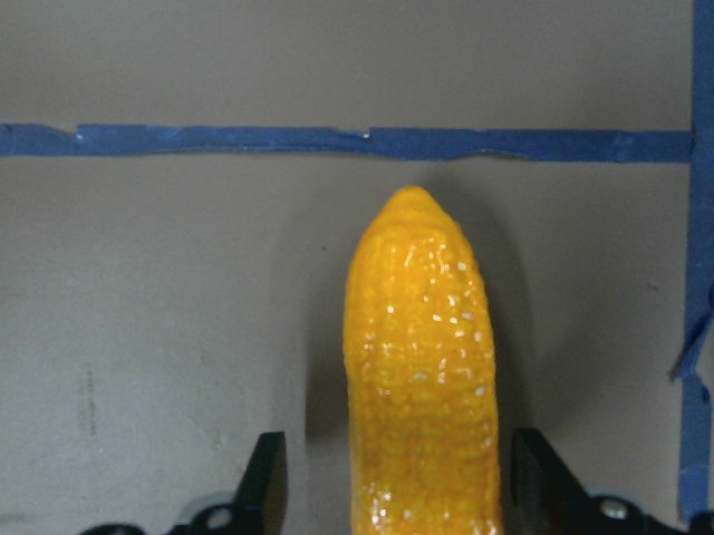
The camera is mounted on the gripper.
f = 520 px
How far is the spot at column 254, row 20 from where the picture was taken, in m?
0.155 m

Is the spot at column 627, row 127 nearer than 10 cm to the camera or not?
no

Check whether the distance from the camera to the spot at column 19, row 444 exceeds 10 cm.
yes

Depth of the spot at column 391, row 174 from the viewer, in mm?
158 mm

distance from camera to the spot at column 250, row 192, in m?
0.158 m

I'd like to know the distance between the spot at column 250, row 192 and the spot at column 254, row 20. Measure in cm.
5.2 cm

